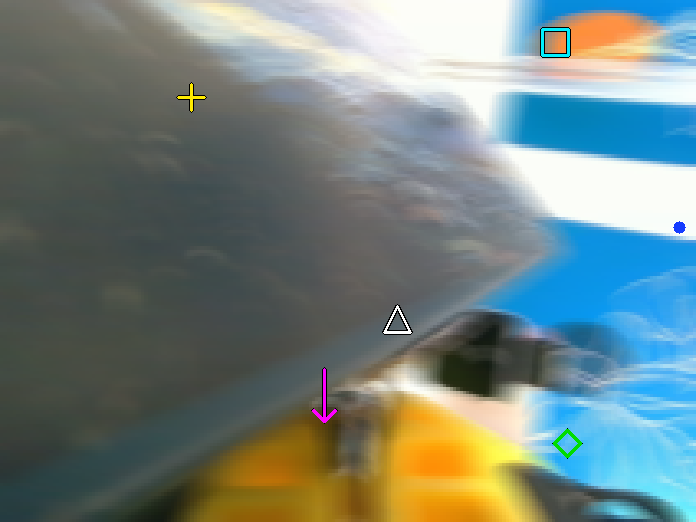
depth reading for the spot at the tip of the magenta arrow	7.9 centimetres
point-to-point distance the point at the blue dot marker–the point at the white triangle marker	74.4 centimetres
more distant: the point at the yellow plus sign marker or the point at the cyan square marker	the point at the cyan square marker
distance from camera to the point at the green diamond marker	61.6 centimetres
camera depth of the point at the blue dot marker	62.9 centimetres
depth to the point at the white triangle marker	6.7 centimetres
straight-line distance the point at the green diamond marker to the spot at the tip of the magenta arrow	66.9 centimetres
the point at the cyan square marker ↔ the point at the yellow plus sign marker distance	74.9 centimetres
